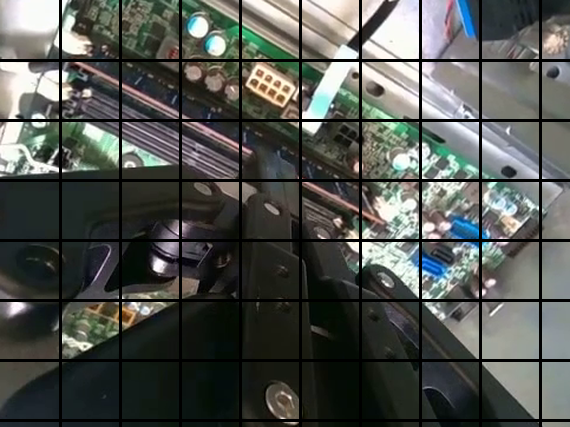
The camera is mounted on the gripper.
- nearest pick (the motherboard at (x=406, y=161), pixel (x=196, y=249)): pixel (x=196, y=249)
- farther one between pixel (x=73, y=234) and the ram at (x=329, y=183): the ram at (x=329, y=183)
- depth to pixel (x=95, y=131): 0.203 metres
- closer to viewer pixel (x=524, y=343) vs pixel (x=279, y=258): pixel (x=279, y=258)
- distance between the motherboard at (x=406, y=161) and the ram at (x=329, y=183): 0.041 metres
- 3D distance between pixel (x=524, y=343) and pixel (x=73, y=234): 0.224 metres
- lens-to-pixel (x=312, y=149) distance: 0.215 metres
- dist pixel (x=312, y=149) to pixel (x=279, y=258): 0.125 metres
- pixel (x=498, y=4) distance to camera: 0.154 metres
